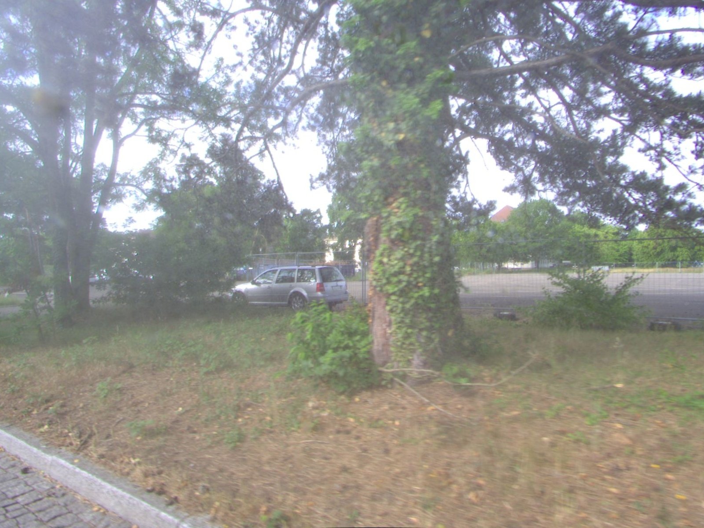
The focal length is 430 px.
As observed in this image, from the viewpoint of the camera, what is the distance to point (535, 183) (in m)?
11.9

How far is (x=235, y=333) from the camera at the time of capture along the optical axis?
7385 mm

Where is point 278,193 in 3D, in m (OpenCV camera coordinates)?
(-1.88, -1.73, 11.25)

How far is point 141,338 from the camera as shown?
6515mm

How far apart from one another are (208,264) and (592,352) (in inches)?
317

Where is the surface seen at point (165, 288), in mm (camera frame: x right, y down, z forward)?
(-5071, 642, 11993)

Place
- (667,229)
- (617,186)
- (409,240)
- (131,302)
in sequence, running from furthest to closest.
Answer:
1. (131,302)
2. (617,186)
3. (667,229)
4. (409,240)

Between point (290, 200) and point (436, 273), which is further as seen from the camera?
point (290, 200)

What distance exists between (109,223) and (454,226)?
28.8 feet

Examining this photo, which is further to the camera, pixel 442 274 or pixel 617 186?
pixel 617 186

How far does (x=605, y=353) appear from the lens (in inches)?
213

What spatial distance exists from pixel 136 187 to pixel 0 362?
6.80m

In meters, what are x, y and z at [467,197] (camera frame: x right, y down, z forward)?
(3.01, -1.67, 11.19)

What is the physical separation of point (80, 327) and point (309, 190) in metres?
6.78

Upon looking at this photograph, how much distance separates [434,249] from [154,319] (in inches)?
373

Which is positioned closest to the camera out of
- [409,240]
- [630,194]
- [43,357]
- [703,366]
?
[409,240]

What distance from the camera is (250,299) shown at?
13.6 m

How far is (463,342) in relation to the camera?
16.3ft

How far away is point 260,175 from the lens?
10.2 m

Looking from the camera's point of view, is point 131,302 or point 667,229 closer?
point 667,229

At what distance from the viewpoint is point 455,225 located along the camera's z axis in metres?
4.23

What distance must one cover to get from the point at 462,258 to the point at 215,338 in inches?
189

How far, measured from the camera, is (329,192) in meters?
13.5
